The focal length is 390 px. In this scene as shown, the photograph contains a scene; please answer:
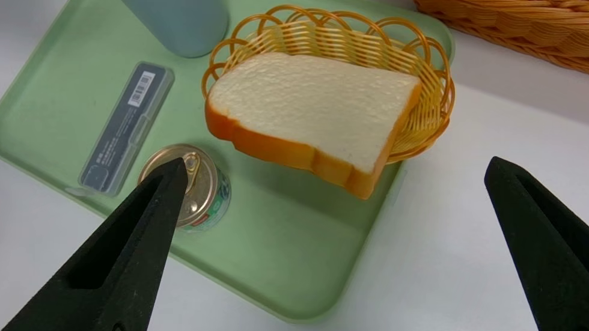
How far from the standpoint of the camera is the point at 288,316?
0.923ft

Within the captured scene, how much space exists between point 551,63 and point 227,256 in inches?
11.70

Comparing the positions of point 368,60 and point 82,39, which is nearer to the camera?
point 368,60

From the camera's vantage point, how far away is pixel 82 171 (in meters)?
0.341

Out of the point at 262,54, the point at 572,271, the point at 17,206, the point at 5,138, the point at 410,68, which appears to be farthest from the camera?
the point at 5,138

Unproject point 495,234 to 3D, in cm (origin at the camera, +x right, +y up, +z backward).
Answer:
(14.4, -4.9, -27.3)

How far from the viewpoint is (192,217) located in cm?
28.6

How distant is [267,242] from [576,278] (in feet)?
0.810

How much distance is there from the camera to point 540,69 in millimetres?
307

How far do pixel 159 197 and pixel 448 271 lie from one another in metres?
0.235

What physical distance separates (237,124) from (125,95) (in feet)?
0.541

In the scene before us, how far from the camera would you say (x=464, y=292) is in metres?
0.264

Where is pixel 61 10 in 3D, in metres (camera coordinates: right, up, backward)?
(-0.244, 0.162, -0.419)

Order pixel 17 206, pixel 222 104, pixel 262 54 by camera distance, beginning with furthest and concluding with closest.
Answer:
pixel 17 206 → pixel 262 54 → pixel 222 104

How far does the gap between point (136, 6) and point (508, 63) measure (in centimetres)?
29.3

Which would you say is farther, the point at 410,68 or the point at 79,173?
the point at 79,173

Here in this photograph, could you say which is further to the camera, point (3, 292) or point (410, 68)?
point (3, 292)

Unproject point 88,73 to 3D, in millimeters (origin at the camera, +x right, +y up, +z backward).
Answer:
(-205, 91, -395)

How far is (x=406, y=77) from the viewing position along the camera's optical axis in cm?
27.8

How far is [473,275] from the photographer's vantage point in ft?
0.875

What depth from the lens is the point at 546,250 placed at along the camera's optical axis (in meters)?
0.081

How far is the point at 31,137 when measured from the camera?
38.3cm

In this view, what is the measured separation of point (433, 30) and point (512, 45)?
2.47 inches
